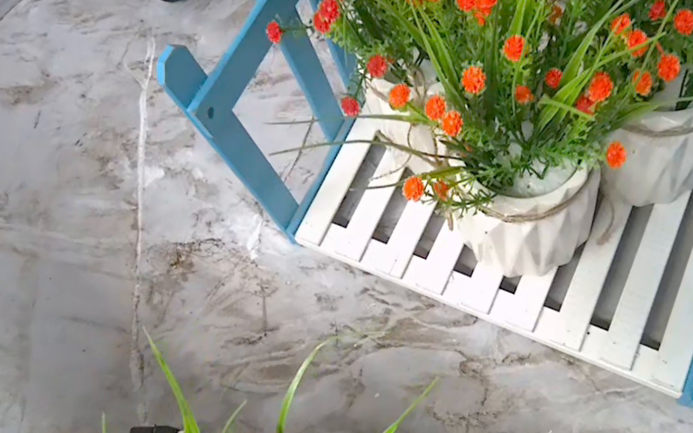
What's the distance to the surface at x=620, y=202 from the camera position, in m? Leave out the unit.
0.361
Give the depth of the surface at x=689, y=175 relative to the camera. Give it in m. Leave out the unit.
0.331
Which is the closer of the two, the surface at x=315, y=395 or the surface at x=647, y=128?
surface at x=647, y=128
Determine whether the surface at x=65, y=104 or the surface at x=61, y=403 is closer to the camera.
surface at x=61, y=403
So how far away from us is the surface at x=147, y=75 in this picture, in m? Leave out the unit.
0.571
